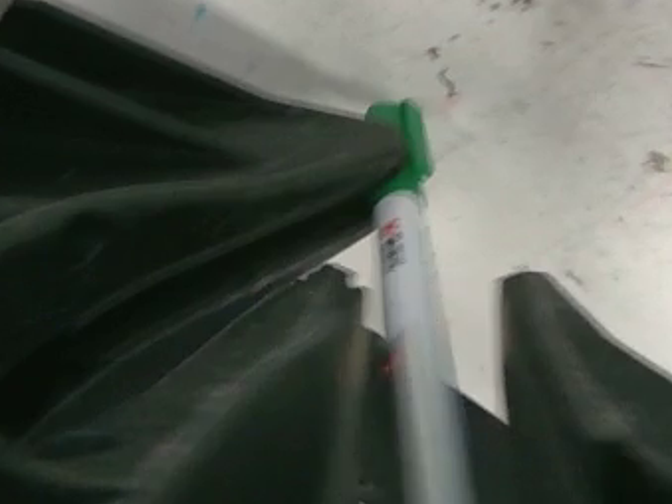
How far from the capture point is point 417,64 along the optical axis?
0.21 m

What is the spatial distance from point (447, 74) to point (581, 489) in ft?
0.52

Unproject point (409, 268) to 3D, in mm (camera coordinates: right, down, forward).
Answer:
(13, 3, 145)

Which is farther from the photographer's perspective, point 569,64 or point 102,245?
point 569,64

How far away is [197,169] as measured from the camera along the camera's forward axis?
0.16 m

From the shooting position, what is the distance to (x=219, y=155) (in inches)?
6.32

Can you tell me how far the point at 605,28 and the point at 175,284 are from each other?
0.376ft

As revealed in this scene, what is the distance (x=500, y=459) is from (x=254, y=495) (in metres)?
0.23

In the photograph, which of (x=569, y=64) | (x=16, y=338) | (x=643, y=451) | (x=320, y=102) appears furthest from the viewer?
(x=320, y=102)

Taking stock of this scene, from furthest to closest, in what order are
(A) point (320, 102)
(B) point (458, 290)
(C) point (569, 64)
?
(B) point (458, 290) → (A) point (320, 102) → (C) point (569, 64)

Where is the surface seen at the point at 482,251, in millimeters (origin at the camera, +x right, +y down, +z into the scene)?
(41, 0, 238)

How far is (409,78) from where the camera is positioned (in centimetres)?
21.2

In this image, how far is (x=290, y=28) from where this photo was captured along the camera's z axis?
0.692ft

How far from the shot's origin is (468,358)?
0.862 ft

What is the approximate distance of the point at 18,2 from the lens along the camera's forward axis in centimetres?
15.7

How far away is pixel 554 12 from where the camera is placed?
0.634 feet

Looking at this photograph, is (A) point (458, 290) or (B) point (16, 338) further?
(A) point (458, 290)

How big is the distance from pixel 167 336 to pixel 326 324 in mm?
49

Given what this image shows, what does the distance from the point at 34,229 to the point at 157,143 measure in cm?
4.8

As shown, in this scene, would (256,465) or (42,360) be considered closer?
(256,465)

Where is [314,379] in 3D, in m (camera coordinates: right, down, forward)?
(-0.002, 0.013, 0.094)

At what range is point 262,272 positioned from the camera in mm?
164

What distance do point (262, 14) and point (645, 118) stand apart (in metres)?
0.10
